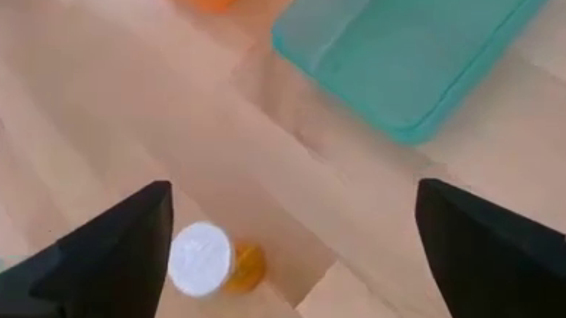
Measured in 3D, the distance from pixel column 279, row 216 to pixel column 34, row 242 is 24.8 centimetres.
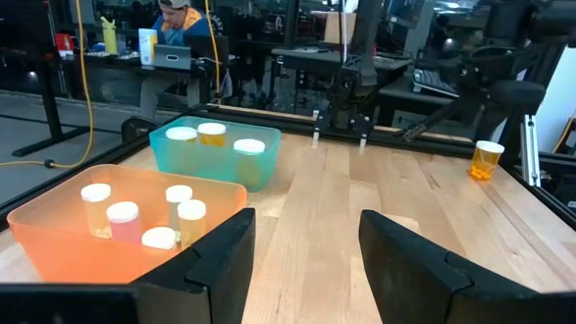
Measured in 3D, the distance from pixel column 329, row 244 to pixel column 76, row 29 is 279.7 centimetres.
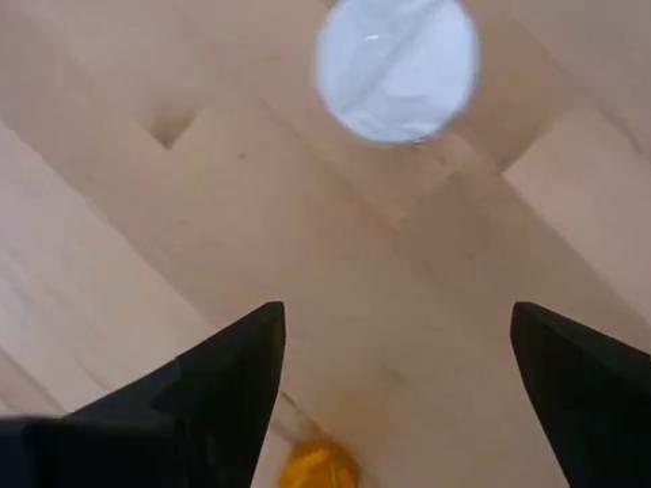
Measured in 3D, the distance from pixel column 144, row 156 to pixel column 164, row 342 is 9.3 centimetres.
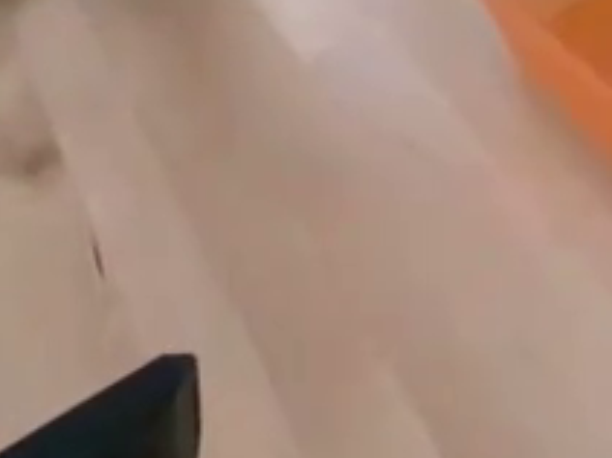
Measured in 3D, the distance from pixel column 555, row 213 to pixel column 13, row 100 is 35.9 centimetres.
